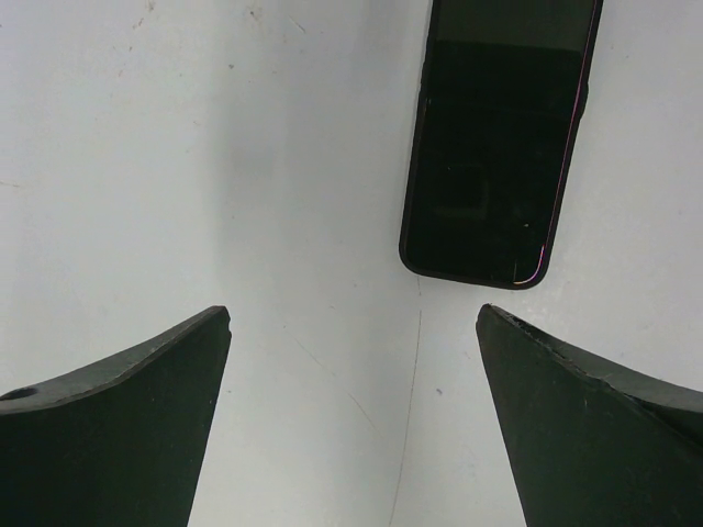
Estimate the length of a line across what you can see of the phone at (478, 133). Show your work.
True span ≈ 7.4 cm
Opposite edges: (417, 124), (572, 147)
Span in pixels = √((572 - 417)² + (147 - 124)²) = 157 px
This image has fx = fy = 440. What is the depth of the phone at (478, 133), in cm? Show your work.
Depth = focal length · true span / span in pixels = 440 · 7.4 / 157 = 20.7 cm
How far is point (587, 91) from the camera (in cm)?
19.9
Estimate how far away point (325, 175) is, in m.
0.243
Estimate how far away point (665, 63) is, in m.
0.201
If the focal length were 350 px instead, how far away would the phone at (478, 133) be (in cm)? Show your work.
Depth = focal length · true span / span in pixels = 350 · 7.4 / 157 = 16.5 cm
